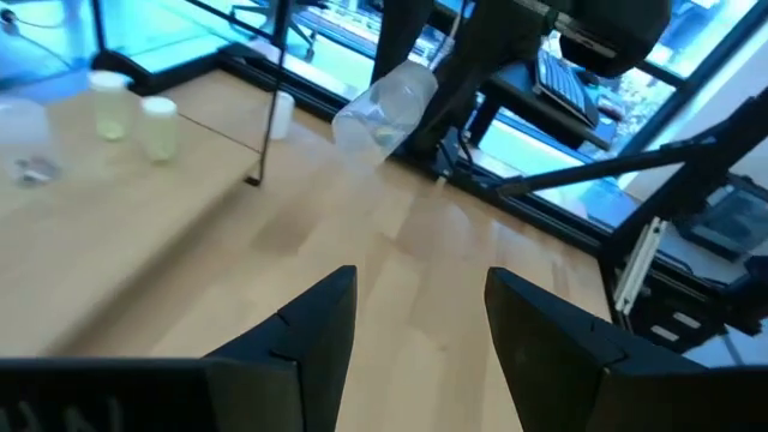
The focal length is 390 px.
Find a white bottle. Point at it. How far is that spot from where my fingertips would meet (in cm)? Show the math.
Where the fingertips would meet: pixel (423, 287), depth: about 11.0 cm
White bottle: pixel (108, 83), depth: about 34.5 cm
Ahead = object depth - fingertip depth = 34.5 - 11.0 = 23.5 cm
Right of the fingertips: about -26.1 cm
Down from the fingertips: about -14.2 cm
Total distance = sqrt(ahead^2 + right^2 + down^2) = sqrt(23.5^2 + (-26.1)^2 + (-14.2)^2) = 37.9 cm
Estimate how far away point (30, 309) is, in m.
0.25
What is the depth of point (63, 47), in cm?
198.2
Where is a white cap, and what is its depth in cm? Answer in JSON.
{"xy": [159, 107], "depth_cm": 34.5}
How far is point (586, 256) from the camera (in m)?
0.65
